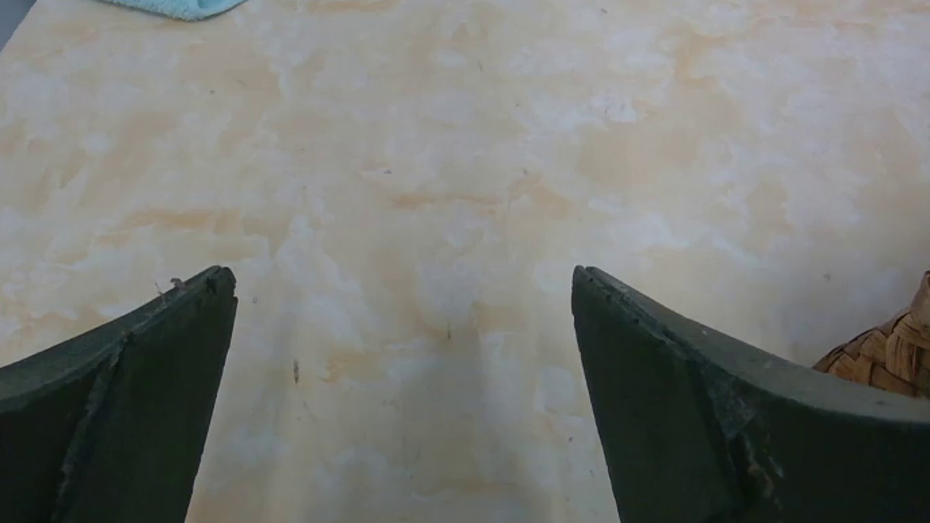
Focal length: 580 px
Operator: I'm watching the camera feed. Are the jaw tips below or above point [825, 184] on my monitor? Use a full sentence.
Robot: In the shot, the jaw tips are below point [825, 184].
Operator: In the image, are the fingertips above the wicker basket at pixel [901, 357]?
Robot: Yes.
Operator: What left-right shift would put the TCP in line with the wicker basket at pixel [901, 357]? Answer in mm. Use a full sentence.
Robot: To be in line with the wicker basket, the fingertips should slide 125 mm to the right.
